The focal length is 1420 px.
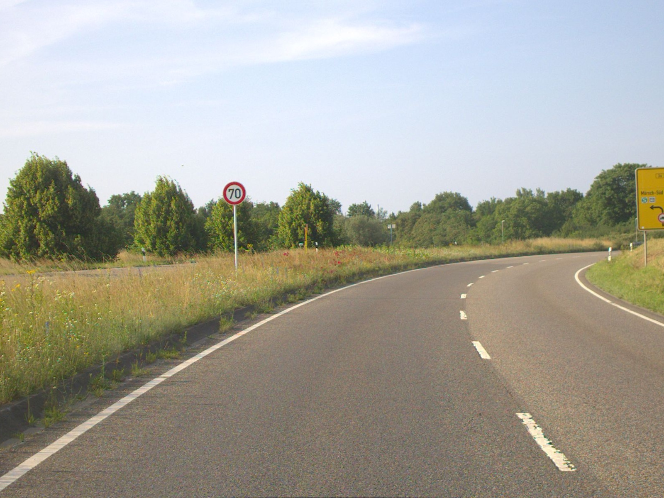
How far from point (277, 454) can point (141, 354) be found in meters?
7.01

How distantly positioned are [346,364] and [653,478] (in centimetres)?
831

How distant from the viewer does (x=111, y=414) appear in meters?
12.3

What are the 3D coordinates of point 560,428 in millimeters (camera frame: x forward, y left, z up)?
(11719, -1881, -1471)

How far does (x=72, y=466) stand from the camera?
9336mm

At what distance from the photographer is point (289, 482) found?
910cm

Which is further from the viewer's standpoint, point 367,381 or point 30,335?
point 367,381

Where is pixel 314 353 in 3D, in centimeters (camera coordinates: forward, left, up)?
(1920, 24, -140)

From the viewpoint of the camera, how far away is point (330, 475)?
9366 millimetres

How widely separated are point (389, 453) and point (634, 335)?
44.3 ft

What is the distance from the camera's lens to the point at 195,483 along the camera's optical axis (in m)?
8.98

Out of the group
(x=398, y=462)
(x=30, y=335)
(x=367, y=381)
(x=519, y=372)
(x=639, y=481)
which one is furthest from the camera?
(x=519, y=372)

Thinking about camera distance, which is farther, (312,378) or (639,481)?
(312,378)

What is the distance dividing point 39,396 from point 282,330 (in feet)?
36.6

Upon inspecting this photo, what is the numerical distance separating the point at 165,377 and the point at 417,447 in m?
5.53

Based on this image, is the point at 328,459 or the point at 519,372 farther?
the point at 519,372

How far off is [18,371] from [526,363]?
7.55 m

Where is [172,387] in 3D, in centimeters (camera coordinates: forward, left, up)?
(1448, 162, -140)

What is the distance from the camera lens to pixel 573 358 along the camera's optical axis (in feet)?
61.6

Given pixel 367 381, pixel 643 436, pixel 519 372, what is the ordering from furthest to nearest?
pixel 519 372, pixel 367 381, pixel 643 436

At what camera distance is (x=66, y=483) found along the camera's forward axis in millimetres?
8904

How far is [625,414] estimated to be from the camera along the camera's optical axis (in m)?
12.7

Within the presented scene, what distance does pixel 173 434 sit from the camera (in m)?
11.2
